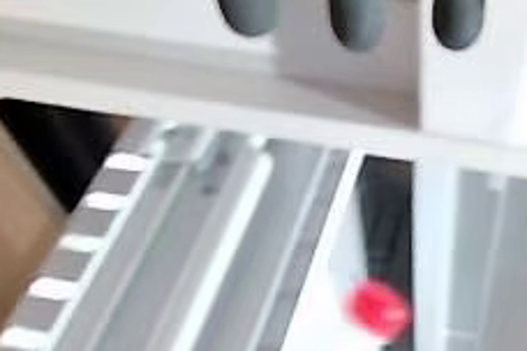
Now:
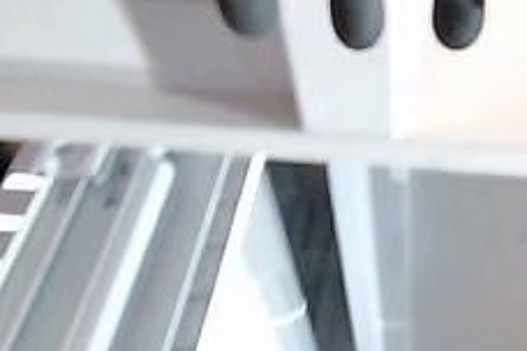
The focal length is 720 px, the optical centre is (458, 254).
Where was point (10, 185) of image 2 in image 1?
[115, 164]
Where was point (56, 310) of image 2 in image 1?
[149, 294]
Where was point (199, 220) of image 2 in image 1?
[295, 217]
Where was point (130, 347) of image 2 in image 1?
[218, 340]
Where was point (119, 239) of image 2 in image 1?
[216, 229]
